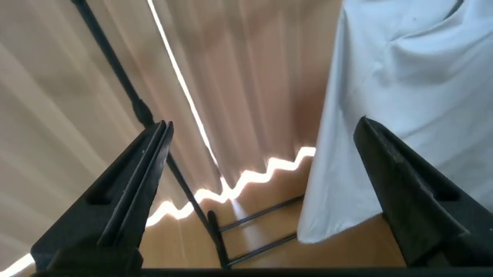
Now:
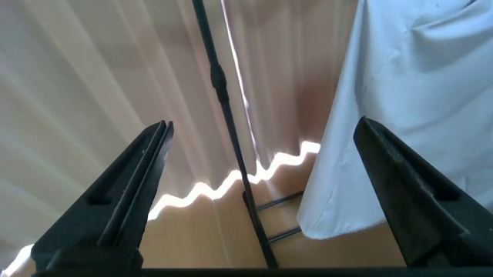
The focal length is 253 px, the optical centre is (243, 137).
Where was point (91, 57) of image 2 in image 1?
[31, 86]
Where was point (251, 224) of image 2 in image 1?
[214, 245]
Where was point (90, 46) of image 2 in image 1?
[28, 76]
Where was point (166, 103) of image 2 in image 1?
[119, 127]
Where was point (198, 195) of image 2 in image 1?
[164, 214]
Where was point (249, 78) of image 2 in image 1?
[201, 102]
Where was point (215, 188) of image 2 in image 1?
[180, 208]
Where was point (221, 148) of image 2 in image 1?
[183, 168]
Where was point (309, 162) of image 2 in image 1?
[277, 179]
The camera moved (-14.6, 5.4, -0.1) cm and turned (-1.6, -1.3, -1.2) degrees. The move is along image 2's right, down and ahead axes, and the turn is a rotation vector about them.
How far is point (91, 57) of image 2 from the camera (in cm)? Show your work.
Match in image 1: (31, 86)
Lens distortion: small
Without the rotation = (31, 86) rotated by (1.6, 1.3, 1.2) degrees = (40, 75)
Parallax in x = 40 - 91 = -51 px
Pixels from centre = 40 - 243 = -203 px
Depth = (focal length * move right - pixels from centre * move ahead) / parallax = (253 * (-14.6) - (-203) * (-0.1)) / (-51) = (-3693.8 - 20.3) / (-51) = -3714.1 / (-51) = 72.8 cm
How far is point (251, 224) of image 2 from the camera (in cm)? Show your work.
Match in image 1: (214, 245)
Lens distortion: small
Without the rotation = (214, 245) rotated by (1.6, 1.3, 1.2) degrees = (218, 236)
Parallax in x = 218 - 251 = -33 px
Pixels from centre = 218 - 243 = -25 px
Depth = (focal length * move right - pixels from centre * move ahead) / parallax = (253 * (-14.6) - (-25) * (-0.1)) / (-33) = (-3693.8 - 2.5) / (-33) = -3696.3 / (-33) = 112.0 cm
